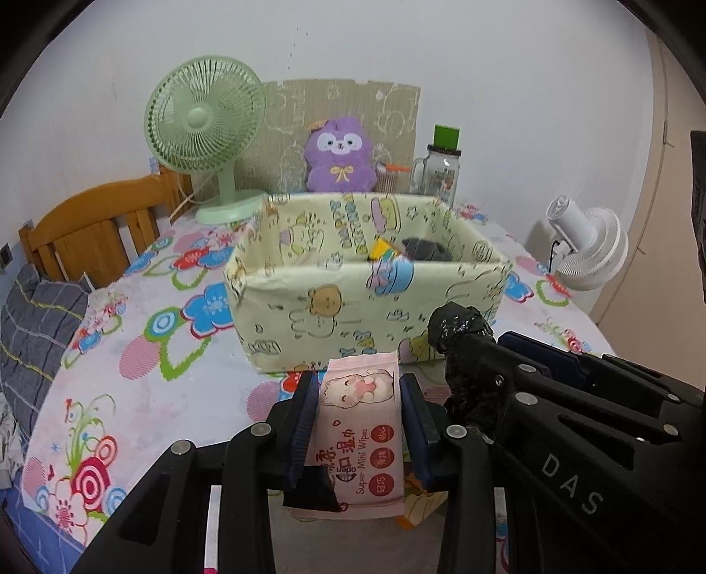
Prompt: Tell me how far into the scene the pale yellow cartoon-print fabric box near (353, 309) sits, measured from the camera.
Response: 168 millimeters

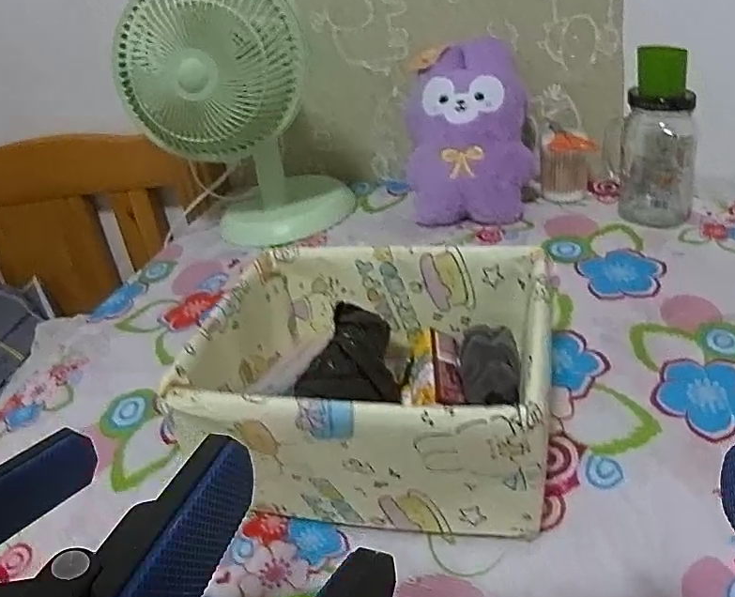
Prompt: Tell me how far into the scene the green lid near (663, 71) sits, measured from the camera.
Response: 469 millimeters

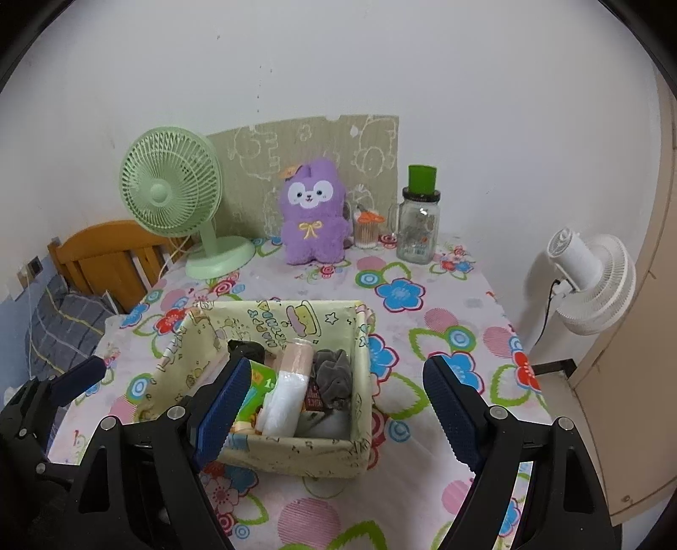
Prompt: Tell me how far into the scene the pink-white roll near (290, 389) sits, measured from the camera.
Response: 207 millimeters

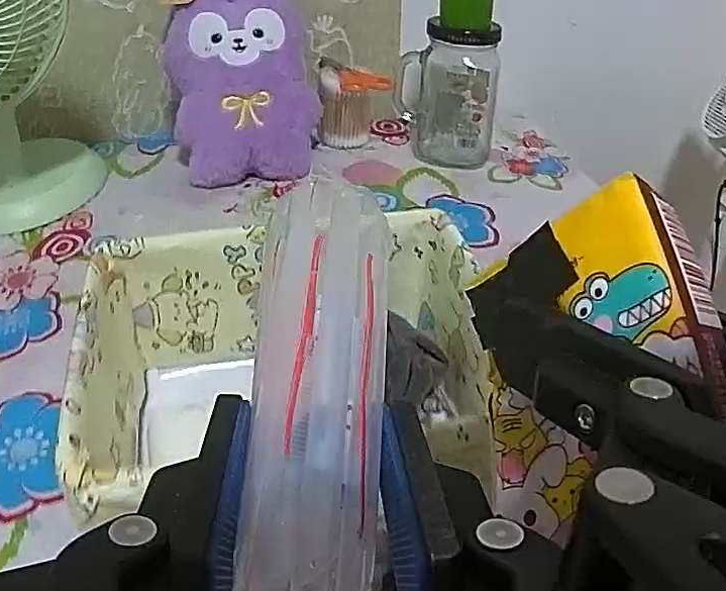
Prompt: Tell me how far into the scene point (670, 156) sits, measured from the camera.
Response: 841 millimeters

